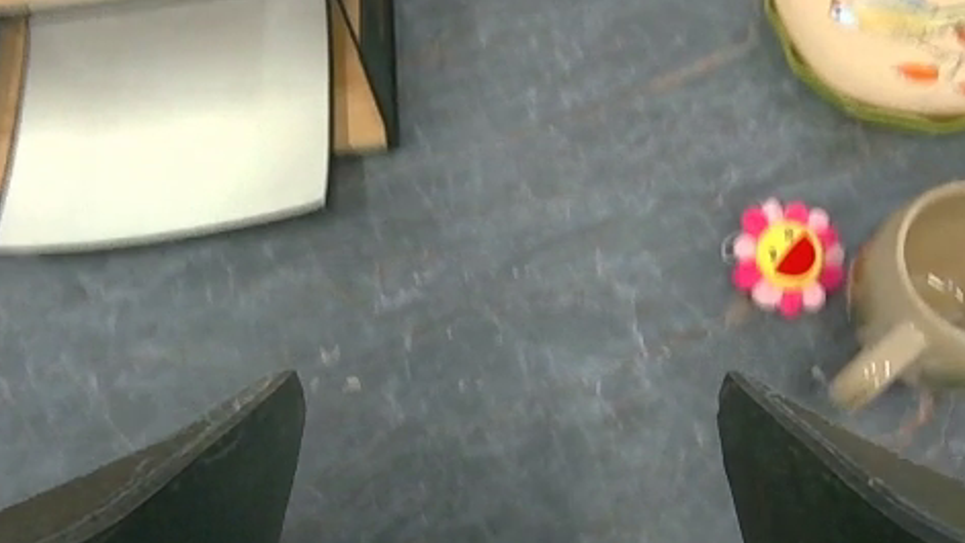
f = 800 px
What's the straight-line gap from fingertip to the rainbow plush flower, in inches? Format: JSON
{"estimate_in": 13.9}

